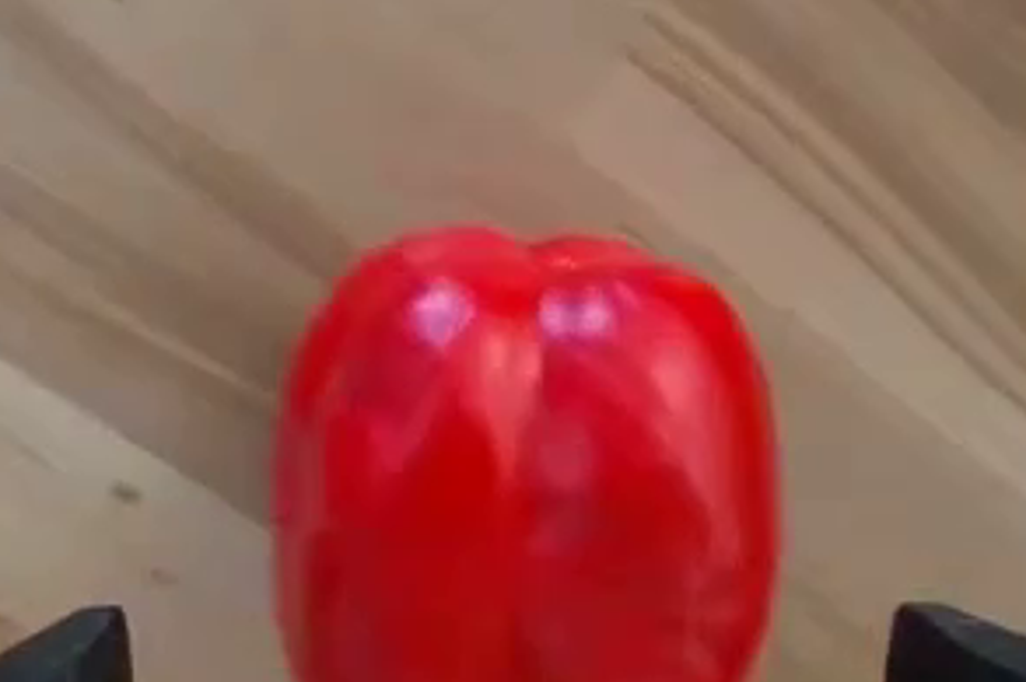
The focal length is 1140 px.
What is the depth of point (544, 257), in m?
0.157
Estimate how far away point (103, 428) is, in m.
0.209
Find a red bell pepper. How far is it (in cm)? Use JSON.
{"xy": [530, 512], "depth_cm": 14.5}
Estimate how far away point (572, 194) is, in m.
0.199
